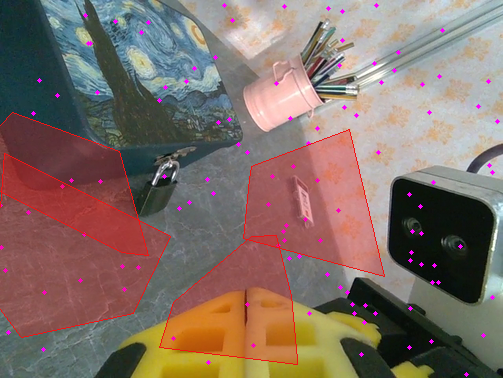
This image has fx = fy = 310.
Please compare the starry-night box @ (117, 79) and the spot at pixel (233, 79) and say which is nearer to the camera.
The starry-night box @ (117, 79).
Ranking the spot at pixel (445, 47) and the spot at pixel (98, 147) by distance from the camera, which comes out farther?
The spot at pixel (445, 47) is the farther one.
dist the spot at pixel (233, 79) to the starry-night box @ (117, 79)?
approx 37.3 centimeters
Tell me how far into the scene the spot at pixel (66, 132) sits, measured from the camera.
Approximately 15.8 centimeters.
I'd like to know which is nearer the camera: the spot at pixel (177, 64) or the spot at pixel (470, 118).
The spot at pixel (177, 64) sits closer.
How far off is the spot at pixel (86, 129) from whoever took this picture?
15.3 centimeters, roughly.
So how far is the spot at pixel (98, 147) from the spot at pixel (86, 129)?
Around 1.0 centimeters, point to point.
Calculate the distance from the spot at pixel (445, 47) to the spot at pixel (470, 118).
I'd say 17.7 centimeters.
